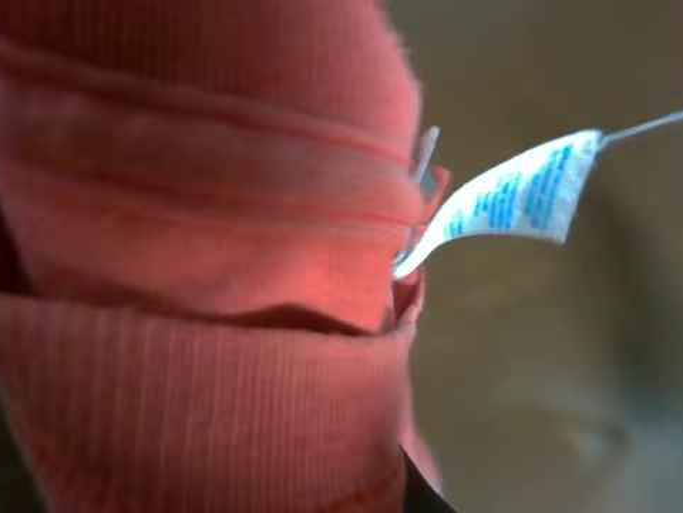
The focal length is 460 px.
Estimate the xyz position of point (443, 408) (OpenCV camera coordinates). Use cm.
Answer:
(5.9, 8.9, 27.5)

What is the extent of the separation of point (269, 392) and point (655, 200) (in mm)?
491

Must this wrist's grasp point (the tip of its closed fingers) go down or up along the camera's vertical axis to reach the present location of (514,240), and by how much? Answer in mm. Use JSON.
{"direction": "up", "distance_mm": 45}

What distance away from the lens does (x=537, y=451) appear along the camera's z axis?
309 mm

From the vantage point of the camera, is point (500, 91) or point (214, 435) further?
point (500, 91)

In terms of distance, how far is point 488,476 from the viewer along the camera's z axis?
284 mm

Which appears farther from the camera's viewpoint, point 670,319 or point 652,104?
point 652,104

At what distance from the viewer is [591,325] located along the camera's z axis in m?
0.363

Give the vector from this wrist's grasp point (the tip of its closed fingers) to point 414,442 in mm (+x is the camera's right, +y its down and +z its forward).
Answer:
(48, 70, 166)

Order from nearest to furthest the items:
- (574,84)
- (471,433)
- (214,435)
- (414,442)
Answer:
(214,435)
(414,442)
(471,433)
(574,84)

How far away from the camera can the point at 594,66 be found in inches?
17.26

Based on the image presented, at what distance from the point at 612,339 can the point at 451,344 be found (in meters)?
0.168

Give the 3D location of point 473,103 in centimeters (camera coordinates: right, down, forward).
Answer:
(9.4, -11.1, 34.1)

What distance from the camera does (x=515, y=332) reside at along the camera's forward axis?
31.9cm

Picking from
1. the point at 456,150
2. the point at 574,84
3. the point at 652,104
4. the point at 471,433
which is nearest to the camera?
the point at 471,433

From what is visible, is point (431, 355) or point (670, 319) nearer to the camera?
point (431, 355)

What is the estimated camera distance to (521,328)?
1.058 ft

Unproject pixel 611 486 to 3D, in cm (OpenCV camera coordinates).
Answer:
(19.1, 16.4, 34.0)

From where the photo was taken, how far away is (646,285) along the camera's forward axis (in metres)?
0.414

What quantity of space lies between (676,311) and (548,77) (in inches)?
9.37

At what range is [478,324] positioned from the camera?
303mm

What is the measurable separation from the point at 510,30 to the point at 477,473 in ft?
1.092

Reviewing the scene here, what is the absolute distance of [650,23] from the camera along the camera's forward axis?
1.702ft

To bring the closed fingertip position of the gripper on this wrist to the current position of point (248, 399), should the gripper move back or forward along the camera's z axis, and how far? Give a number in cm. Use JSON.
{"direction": "back", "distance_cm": 2.3}

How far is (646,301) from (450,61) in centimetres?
26.5

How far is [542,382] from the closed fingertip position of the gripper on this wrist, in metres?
0.276

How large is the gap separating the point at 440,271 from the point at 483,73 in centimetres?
16.4
